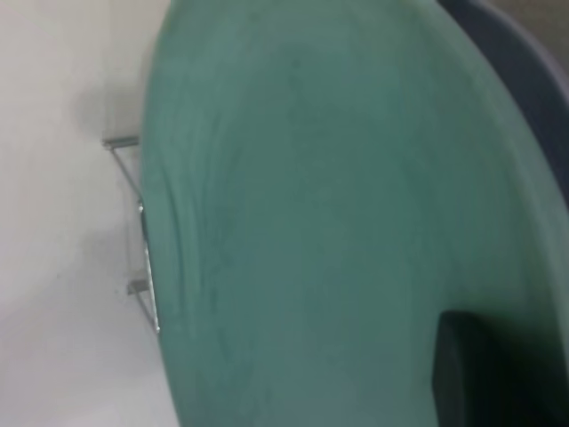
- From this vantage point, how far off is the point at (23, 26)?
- 27.9 cm.
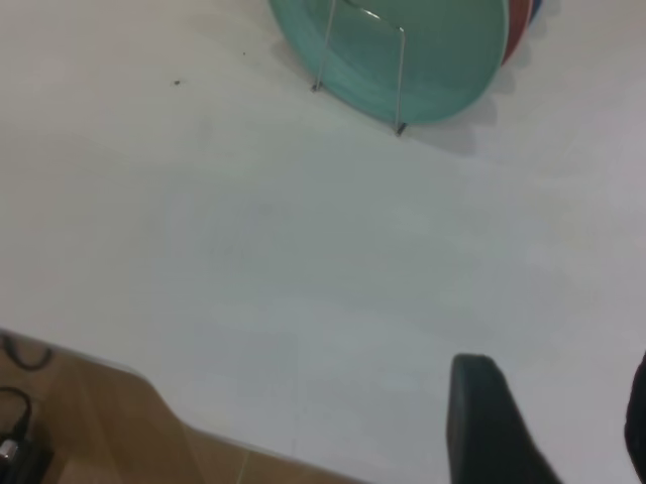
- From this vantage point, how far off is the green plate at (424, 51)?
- 49.4 cm.
